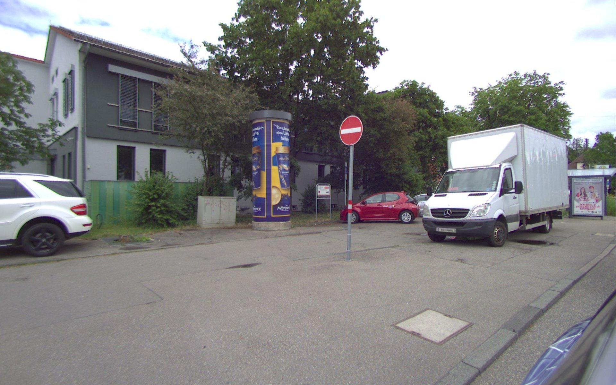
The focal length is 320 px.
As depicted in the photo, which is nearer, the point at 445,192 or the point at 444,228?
the point at 444,228

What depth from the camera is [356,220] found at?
1548cm

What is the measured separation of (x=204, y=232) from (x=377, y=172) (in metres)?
14.7

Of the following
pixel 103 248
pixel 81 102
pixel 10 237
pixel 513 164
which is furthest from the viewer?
pixel 81 102

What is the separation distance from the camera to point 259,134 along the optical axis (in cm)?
1146

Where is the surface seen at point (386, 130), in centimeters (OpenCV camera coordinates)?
(469, -321, 1815)

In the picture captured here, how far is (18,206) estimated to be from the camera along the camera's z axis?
6771 mm

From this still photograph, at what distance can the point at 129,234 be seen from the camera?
1013 cm

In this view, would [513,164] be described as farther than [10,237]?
Yes

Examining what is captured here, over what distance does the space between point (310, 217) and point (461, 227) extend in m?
9.60

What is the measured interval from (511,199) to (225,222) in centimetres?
984

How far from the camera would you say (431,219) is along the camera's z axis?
29.7ft

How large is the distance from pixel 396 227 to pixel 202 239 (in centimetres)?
760

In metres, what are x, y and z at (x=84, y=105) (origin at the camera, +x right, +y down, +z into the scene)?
(-9.70, -3.56, 14.08)

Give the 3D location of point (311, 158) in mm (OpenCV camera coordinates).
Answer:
(542, -2245, 24366)

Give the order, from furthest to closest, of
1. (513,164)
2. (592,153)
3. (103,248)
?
(592,153) → (513,164) → (103,248)

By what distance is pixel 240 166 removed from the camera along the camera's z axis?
15456mm

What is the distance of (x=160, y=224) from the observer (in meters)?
11.7

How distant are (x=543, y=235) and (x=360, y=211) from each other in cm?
719

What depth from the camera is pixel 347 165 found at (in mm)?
20232

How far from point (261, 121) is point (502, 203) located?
311 inches

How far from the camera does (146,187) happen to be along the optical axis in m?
11.7

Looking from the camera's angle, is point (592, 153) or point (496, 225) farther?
point (592, 153)
